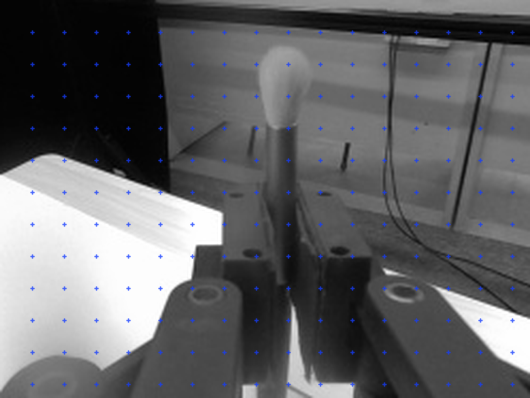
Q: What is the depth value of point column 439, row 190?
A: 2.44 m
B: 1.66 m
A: B
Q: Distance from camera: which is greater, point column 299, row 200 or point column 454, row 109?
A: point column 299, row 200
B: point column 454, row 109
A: B
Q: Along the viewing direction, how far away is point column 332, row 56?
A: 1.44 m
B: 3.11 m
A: A
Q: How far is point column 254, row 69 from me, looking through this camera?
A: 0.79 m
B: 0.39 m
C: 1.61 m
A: C
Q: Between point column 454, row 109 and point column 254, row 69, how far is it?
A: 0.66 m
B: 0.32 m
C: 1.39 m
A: A
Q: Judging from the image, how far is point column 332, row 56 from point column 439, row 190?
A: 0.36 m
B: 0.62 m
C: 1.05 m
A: B
